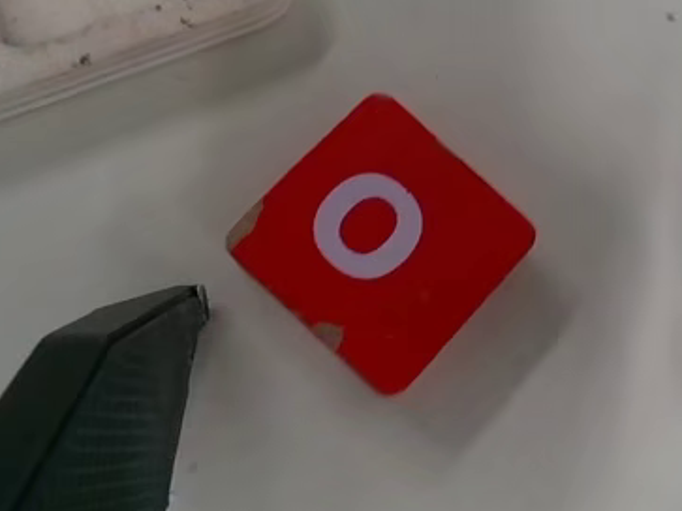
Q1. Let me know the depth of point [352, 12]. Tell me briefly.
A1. Point [352, 12] has a depth from the camera of 115mm.

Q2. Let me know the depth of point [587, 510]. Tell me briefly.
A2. Point [587, 510] has a depth from the camera of 105mm.

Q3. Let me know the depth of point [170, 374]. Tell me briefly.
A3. Point [170, 374] has a depth from the camera of 91mm.

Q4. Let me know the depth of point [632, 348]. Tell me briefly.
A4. Point [632, 348] has a depth from the camera of 108mm.

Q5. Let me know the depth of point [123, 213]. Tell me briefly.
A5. Point [123, 213] has a depth from the camera of 109mm.

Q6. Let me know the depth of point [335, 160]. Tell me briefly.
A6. Point [335, 160] has a depth from the camera of 99mm.

